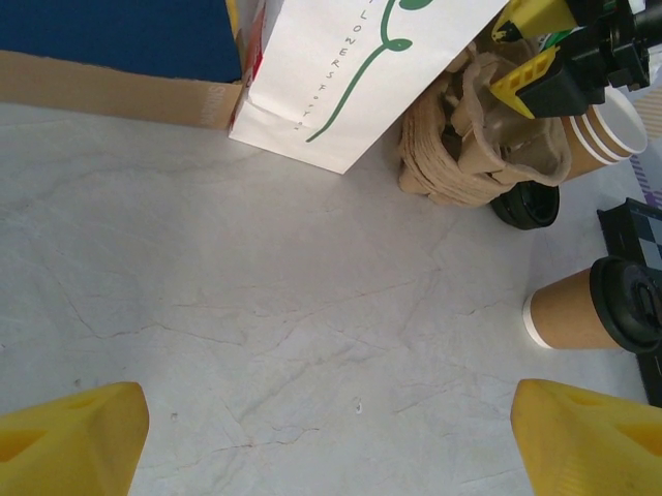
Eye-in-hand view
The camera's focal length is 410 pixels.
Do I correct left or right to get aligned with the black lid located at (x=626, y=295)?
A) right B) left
A
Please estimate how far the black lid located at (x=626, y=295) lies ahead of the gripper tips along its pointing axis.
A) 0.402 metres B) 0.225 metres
B
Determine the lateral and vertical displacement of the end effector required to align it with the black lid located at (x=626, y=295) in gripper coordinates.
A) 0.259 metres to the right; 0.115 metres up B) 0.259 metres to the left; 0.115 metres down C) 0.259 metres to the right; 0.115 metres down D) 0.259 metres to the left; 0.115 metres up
C
